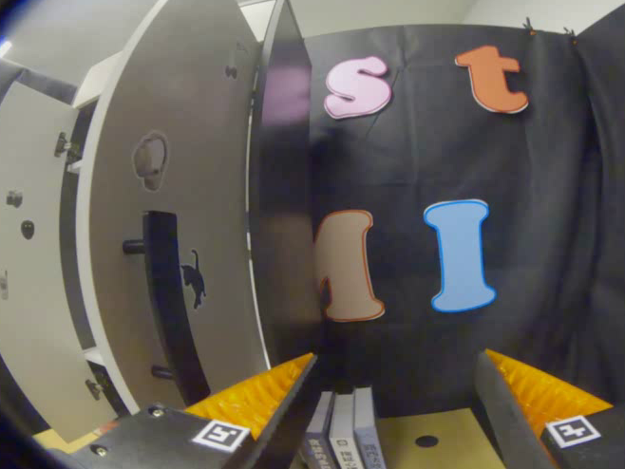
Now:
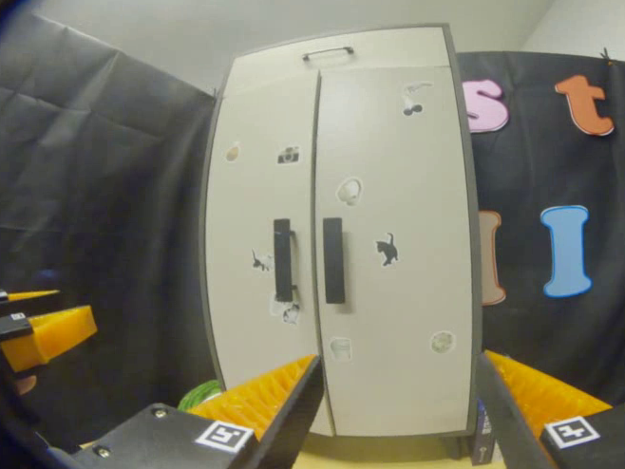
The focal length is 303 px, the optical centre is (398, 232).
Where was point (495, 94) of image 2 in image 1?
[378, 72]
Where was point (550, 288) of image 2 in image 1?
[440, 301]
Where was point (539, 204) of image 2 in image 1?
[422, 199]
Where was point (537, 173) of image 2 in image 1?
[421, 162]
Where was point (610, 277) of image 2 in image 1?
[520, 287]
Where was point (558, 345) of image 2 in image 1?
[457, 365]
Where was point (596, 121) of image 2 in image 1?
[504, 97]
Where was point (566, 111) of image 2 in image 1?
[466, 86]
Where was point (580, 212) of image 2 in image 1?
[478, 207]
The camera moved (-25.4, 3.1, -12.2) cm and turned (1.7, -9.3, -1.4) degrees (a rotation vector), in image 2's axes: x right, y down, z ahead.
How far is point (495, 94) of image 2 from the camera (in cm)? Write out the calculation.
Match in image 1: (378, 72)
Lens distortion: too large to triangulate
Estimated depth ≈ 92.8 cm
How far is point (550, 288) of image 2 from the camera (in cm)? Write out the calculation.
Match in image 1: (440, 301)
Lens distortion: too large to triangulate
Estimated depth ≈ 86.0 cm
